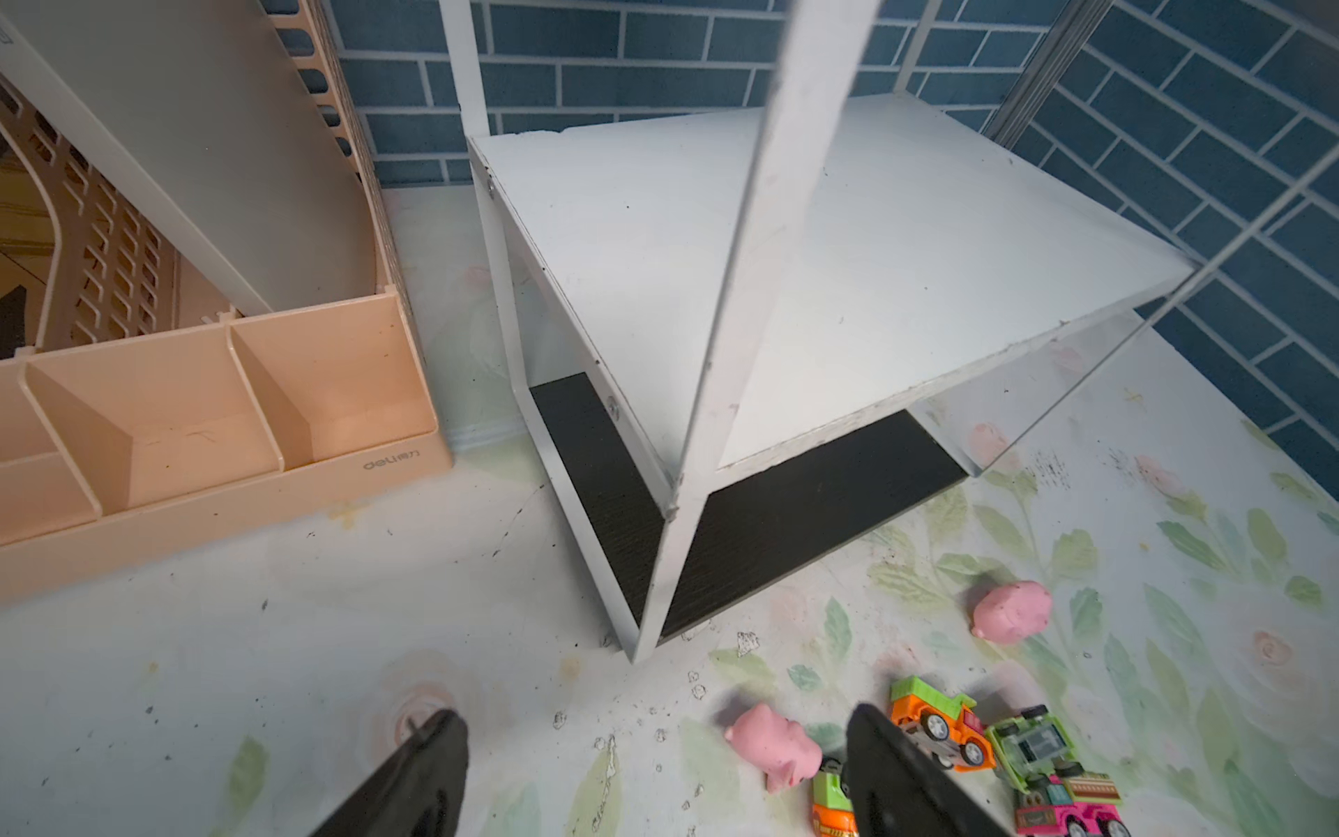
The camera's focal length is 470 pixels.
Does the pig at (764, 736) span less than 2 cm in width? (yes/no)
no

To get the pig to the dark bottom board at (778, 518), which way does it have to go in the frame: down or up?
up

